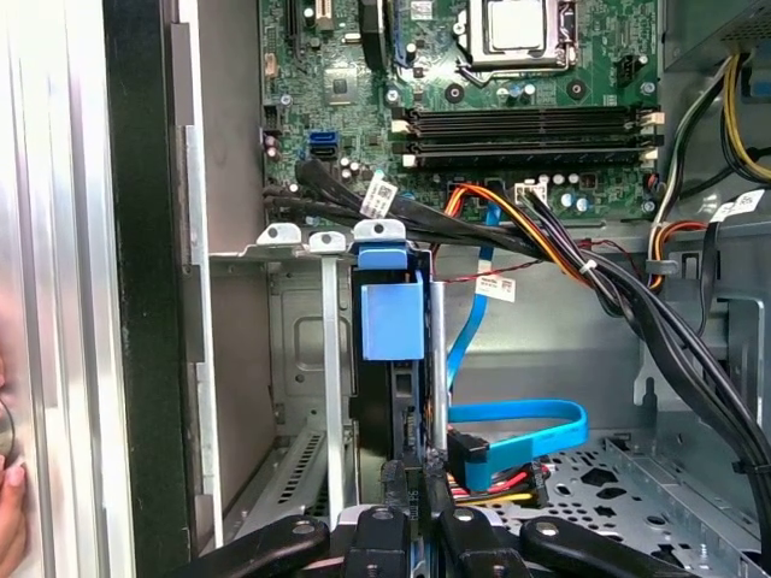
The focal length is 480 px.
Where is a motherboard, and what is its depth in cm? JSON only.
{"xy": [431, 95], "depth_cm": 29.3}
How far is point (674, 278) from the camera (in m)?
0.26
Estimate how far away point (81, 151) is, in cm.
32.2
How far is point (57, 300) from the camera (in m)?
0.33
